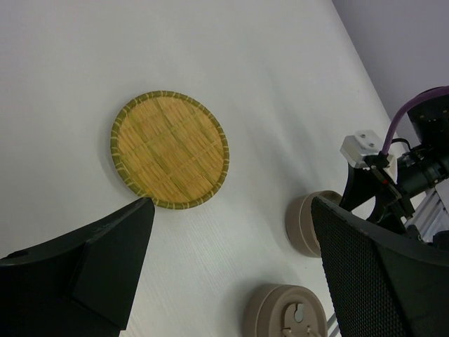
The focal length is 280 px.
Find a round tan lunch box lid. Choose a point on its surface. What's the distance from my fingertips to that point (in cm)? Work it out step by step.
Where the fingertips would meet: pixel (229, 204), depth ≈ 14.9 cm
Round tan lunch box lid: pixel (279, 310), depth ≈ 37.4 cm
Forward = object depth − fingertip depth = 37.4 − 14.9 = 22.5 cm
Right of the fingertips ≈ 7.0 cm
Down from the fingertips ≈ 17.5 cm
Distance = √(forward² + right² + down²) = √(22.5² + 7.0² + 17.5²) = 29.4 cm
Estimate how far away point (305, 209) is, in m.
0.458
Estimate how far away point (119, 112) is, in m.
0.366
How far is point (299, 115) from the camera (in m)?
0.590
